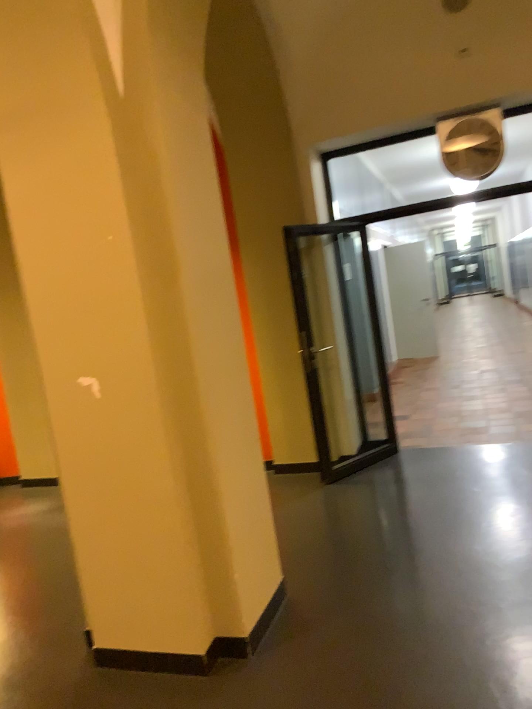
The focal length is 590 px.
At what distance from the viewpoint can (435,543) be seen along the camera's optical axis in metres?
3.27

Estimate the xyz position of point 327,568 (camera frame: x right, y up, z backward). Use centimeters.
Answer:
(34, -119, -319)

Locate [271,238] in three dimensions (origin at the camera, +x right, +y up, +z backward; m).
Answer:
(0.06, 0.89, -4.82)

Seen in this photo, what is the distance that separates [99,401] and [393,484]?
2.61 meters

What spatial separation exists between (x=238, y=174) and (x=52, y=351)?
2.78 metres

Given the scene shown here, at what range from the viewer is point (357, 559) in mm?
3232

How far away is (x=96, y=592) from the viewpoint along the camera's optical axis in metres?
2.59

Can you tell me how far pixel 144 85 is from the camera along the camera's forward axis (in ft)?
7.68

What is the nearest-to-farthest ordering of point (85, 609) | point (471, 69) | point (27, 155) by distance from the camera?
point (27, 155) → point (85, 609) → point (471, 69)

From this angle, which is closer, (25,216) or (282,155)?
(25,216)

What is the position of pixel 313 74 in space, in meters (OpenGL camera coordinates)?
(0.38, 2.12, -4.60)

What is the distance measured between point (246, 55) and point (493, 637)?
4115 millimetres

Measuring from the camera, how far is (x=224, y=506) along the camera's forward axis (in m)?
2.48

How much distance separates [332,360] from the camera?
4781 millimetres

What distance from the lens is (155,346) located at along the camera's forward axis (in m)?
2.39

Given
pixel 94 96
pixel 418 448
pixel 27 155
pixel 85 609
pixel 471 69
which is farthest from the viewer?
pixel 418 448

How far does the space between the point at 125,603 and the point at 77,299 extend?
1314 millimetres

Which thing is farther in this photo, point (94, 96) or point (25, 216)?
point (25, 216)

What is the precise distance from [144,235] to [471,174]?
3145 millimetres

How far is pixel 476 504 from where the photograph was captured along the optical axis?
372 cm

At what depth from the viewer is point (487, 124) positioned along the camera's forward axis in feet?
14.3

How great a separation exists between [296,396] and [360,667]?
273 centimetres

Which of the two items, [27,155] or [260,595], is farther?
[260,595]
